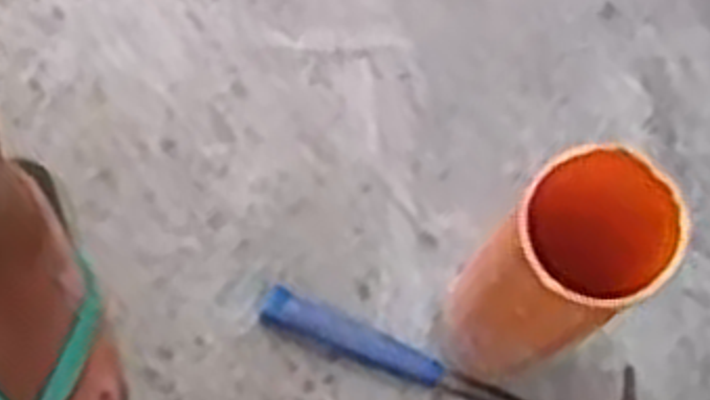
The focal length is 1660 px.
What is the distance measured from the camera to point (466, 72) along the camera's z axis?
1.233 metres

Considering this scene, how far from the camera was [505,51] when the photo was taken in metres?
1.231

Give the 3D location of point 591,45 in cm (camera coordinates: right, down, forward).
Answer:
(17.3, -11.3, 123.2)

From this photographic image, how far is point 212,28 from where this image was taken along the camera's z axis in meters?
1.219

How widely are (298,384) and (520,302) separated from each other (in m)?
0.284

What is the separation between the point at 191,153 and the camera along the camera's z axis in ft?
3.912

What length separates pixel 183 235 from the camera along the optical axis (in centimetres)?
117.9

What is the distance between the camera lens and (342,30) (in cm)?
122.6

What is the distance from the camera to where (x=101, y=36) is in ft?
4.027

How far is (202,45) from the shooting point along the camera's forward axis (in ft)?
3.993

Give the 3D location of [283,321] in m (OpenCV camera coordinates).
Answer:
(-0.050, 0.085, 1.157)

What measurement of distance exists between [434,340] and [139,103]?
0.907 ft

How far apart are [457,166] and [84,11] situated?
299 millimetres

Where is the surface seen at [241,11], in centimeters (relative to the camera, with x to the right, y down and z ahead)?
(-8.4, -14.0, 123.5)

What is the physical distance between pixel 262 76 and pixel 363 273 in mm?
163

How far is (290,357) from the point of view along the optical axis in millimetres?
1156

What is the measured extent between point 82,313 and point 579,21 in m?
0.422

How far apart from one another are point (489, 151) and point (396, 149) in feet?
0.228
